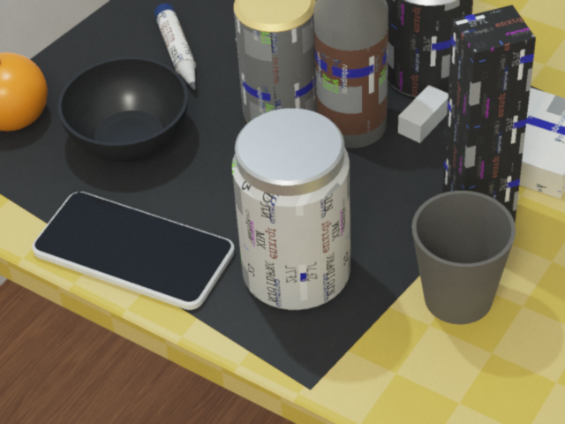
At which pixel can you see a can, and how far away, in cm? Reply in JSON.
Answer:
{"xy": [275, 55], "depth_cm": 113.3}

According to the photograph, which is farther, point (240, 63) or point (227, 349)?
point (240, 63)

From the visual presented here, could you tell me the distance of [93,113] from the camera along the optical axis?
1217 millimetres

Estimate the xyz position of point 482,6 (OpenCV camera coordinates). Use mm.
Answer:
(185, -190, 1310)

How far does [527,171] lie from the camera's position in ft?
3.728

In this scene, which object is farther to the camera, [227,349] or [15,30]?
[15,30]

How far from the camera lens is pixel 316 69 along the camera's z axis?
45.52 inches

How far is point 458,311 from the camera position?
1.042 metres

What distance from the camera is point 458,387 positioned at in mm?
1019

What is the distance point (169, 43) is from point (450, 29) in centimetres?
25.9

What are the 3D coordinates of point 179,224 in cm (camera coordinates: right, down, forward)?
(-8.2, 1.0, 112.8)

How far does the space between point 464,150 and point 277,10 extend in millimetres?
198

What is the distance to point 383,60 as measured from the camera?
44.82 inches

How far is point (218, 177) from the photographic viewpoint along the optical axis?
3.849ft

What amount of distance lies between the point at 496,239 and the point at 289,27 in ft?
0.774

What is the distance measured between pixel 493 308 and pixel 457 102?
0.160 m

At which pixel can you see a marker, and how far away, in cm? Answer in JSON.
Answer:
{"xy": [176, 42], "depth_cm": 126.5}

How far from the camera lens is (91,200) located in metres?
1.150

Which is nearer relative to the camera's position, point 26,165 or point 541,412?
point 541,412
